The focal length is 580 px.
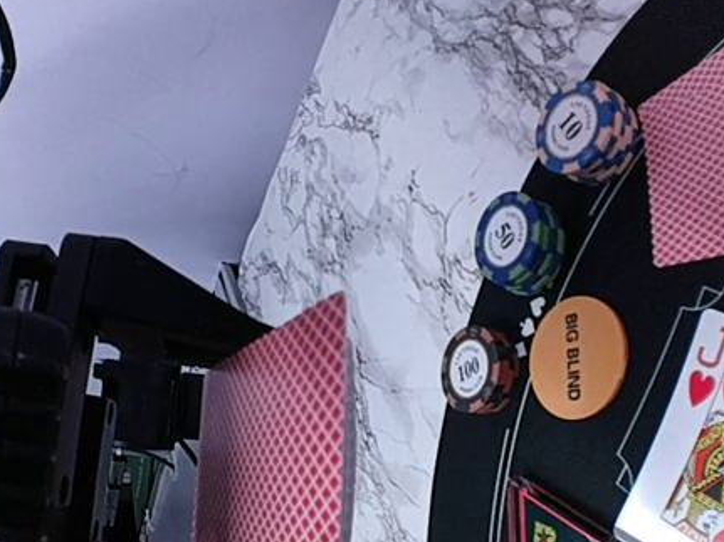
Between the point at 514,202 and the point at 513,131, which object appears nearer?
the point at 514,202

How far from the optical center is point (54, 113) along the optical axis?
53.4cm

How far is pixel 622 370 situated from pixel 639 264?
0.132ft

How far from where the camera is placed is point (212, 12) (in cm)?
53.5

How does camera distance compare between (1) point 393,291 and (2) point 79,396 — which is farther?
(1) point 393,291

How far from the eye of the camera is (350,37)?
0.485 m

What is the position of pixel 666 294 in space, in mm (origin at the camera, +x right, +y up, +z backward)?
(110, -7, -191)

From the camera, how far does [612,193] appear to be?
0.724 ft

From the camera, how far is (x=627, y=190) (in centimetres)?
21.4

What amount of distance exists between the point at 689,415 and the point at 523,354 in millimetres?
87

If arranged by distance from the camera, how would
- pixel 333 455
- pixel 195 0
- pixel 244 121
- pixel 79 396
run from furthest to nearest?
pixel 244 121
pixel 195 0
pixel 79 396
pixel 333 455

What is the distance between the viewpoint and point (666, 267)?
7.60 inches

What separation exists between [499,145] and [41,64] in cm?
46.7

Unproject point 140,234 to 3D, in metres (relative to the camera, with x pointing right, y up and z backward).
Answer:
(-0.263, 0.046, -0.655)

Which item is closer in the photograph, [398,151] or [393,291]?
[393,291]

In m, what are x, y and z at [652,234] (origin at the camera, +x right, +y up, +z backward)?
(0.109, 0.015, -0.200)

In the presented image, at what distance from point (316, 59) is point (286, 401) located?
0.548 metres

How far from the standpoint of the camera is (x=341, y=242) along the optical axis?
43.0 centimetres

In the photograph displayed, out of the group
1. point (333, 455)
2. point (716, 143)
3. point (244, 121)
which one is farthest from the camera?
point (244, 121)

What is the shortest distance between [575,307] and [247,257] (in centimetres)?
44.7

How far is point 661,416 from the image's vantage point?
0.182m

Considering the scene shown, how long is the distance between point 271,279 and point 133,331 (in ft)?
1.302

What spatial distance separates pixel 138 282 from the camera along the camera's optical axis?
0.141 m
